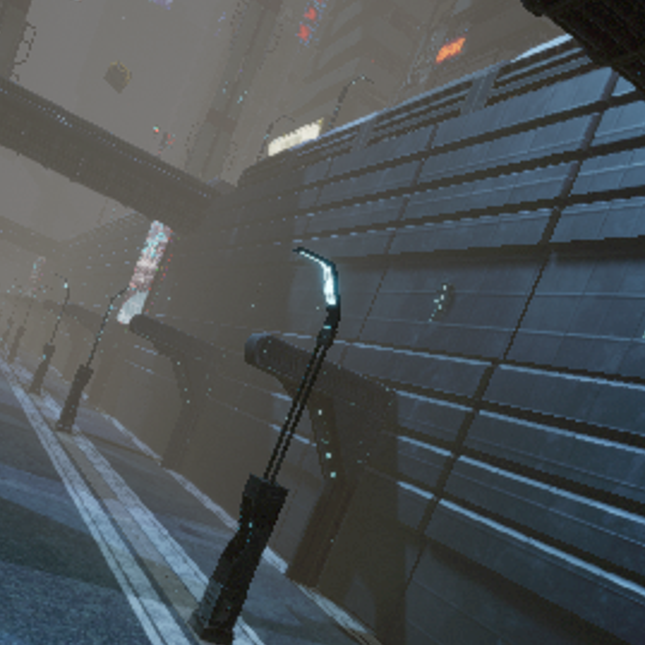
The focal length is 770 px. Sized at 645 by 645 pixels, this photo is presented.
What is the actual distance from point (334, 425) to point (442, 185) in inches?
270

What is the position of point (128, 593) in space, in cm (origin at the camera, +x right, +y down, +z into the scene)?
(-302, 421, 1115)

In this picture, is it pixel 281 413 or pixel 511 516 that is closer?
pixel 511 516

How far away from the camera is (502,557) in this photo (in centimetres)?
1282

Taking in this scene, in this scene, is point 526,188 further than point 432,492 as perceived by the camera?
Yes

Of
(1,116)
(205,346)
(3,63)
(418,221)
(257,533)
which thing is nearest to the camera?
(257,533)

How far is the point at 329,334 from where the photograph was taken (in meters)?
11.0

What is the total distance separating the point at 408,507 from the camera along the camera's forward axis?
51.0ft

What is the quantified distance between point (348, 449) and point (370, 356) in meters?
3.02

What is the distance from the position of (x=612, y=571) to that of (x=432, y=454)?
501 centimetres

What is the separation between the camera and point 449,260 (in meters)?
18.7

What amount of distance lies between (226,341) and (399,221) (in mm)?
10123

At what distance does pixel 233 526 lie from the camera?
69.7 feet

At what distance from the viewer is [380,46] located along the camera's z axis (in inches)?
2557

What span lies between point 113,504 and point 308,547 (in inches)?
186

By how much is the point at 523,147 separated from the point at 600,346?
578 centimetres

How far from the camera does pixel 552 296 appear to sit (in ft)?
49.7

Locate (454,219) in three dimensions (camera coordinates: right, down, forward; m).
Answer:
(3.00, -2.17, 19.20)

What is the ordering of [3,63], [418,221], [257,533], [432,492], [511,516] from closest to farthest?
[257,533] → [511,516] → [432,492] → [418,221] → [3,63]

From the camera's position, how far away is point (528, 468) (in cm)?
1333

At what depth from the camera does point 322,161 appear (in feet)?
95.7

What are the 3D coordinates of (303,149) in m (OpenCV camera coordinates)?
(-0.87, -6.26, 31.77)

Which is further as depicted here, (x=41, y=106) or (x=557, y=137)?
(x=41, y=106)
